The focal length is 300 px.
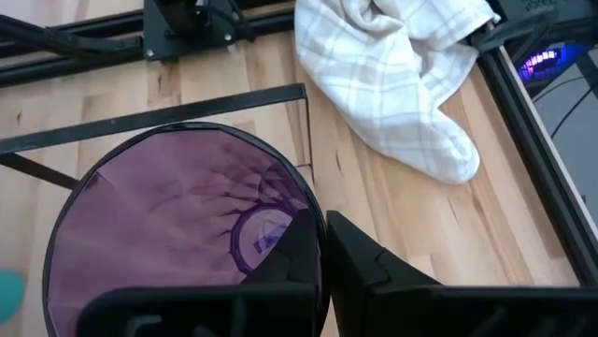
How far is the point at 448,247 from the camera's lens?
12.31 inches

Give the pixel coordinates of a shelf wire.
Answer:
(187, 111)

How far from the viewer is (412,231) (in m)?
0.32

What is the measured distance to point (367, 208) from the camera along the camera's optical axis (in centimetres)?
33.3

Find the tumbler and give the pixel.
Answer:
(168, 233)

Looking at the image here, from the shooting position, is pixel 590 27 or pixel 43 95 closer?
pixel 43 95

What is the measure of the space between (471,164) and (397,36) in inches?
6.58

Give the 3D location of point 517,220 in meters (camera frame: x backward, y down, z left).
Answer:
(-0.316, 0.053, -0.232)

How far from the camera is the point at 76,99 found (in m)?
0.41

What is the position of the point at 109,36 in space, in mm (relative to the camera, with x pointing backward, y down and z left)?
(-440, -196, 277)

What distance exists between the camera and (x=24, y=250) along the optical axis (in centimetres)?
34.8

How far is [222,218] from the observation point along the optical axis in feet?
0.44

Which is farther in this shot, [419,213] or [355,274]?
[419,213]

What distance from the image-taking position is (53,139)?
18.2 centimetres

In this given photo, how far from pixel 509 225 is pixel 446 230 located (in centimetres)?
6.6

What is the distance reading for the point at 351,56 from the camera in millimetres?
345

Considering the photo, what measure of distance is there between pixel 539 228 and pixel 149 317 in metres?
0.39

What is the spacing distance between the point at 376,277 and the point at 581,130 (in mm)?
1636

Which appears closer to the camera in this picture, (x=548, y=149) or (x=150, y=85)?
(x=548, y=149)
